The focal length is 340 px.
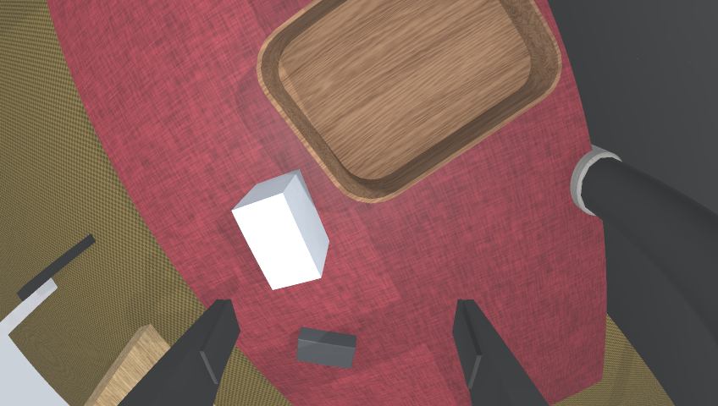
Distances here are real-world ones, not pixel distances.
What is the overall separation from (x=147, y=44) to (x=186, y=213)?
0.763 ft

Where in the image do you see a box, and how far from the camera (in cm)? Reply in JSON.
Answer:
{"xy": [284, 230], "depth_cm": 32.7}

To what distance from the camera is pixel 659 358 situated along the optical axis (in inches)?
17.74

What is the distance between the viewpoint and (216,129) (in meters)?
0.376

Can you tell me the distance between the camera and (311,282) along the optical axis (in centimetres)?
45.0

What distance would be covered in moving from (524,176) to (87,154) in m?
1.916

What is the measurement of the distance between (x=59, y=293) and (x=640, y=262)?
310.2 centimetres

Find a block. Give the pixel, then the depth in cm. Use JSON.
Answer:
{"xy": [326, 348], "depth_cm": 45.9}

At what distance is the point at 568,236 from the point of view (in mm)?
415

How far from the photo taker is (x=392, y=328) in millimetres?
478

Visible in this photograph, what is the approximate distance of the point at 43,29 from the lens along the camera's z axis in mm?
1091

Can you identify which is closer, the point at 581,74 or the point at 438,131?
the point at 438,131

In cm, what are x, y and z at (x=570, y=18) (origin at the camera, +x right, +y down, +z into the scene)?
(34.8, -30.4, 42.0)

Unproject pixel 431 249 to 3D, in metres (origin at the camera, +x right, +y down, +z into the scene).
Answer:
(0.094, 0.061, 0.427)

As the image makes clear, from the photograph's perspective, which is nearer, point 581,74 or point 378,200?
point 378,200

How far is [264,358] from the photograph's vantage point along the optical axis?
514mm

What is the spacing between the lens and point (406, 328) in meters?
0.478

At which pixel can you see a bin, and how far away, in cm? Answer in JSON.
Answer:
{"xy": [404, 83], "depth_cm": 34.9}

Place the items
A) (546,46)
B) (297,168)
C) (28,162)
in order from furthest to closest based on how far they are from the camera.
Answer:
(28,162) > (297,168) > (546,46)

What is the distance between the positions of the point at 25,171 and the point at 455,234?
247.9 centimetres
